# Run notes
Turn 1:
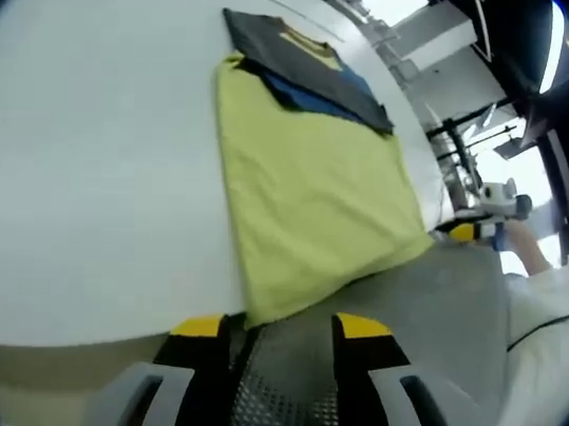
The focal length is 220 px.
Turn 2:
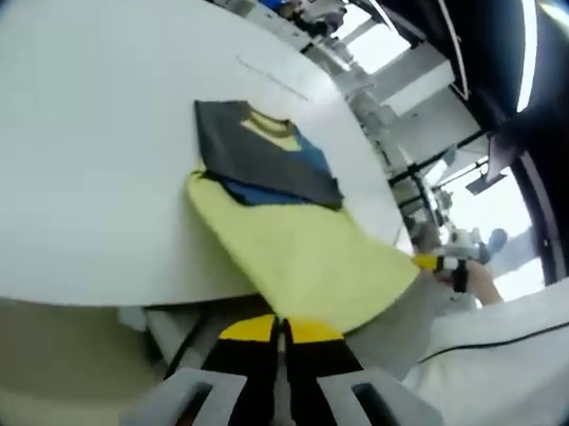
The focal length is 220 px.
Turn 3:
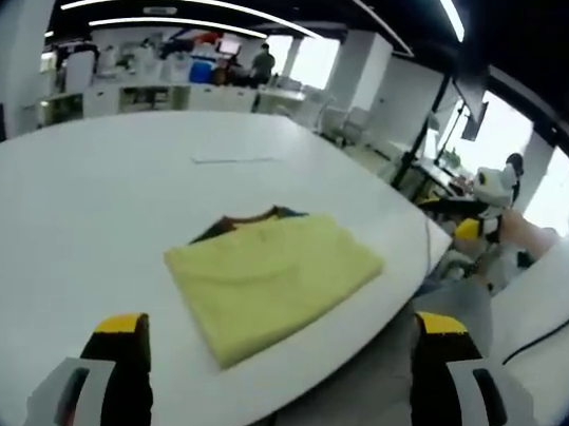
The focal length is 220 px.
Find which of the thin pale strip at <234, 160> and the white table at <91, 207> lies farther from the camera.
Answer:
thin pale strip
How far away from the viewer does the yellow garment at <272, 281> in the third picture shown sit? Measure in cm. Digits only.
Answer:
33.3
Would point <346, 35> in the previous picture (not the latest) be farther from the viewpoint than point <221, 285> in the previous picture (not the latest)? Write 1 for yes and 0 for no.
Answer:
1
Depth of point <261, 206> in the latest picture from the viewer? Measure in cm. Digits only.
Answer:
49.1
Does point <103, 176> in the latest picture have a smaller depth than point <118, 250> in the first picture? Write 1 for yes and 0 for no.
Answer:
0
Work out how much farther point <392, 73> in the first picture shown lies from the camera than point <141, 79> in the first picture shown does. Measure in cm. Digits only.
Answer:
271.1
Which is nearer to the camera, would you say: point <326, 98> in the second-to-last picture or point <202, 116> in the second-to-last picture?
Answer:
point <202, 116> in the second-to-last picture
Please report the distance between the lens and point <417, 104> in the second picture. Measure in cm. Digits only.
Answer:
405.5
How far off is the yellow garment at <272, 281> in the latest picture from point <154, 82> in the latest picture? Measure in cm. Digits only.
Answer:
242.0
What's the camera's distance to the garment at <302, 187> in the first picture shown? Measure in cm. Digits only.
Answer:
18.3
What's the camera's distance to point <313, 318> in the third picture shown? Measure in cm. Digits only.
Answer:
29.7
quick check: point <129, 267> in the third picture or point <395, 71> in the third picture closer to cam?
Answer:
point <129, 267> in the third picture
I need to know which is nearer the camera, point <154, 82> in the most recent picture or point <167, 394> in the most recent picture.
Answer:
point <167, 394> in the most recent picture
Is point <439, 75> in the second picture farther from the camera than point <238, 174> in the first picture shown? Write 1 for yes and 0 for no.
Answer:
1
